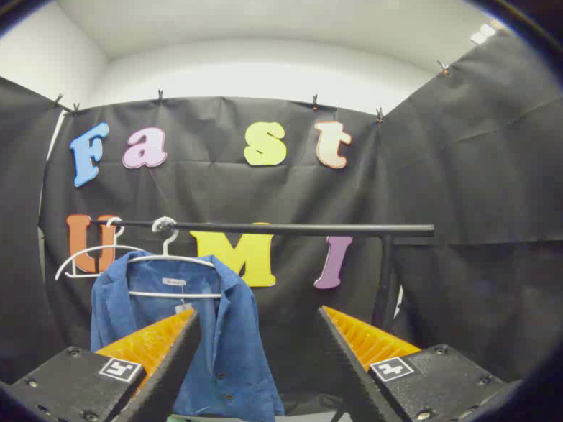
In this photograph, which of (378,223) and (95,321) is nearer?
(95,321)

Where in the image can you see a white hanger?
[167,256]

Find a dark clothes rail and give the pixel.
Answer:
(269,229)

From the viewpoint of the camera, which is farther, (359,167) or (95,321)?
(359,167)

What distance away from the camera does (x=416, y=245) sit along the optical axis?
2.944 feet

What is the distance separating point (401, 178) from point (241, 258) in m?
0.859

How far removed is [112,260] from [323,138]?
1.144 metres

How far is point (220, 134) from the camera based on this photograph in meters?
0.971

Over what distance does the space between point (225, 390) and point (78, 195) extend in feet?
3.289

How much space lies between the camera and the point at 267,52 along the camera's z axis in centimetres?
128.7

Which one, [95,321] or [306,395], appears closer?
[95,321]

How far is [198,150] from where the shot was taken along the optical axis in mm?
937

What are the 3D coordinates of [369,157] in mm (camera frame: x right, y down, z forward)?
(465, -315, 1118)

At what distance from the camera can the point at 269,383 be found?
1.265 feet

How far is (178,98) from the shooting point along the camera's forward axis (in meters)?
0.935

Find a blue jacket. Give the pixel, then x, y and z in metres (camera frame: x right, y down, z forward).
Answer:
(238, 351), at (-0.082, 0.331, 0.394)

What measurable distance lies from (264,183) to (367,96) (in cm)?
99.1

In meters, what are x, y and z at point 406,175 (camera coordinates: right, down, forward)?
(0.606, -0.197, 0.991)

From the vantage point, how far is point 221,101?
39.20 inches

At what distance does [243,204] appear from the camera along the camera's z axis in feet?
3.135
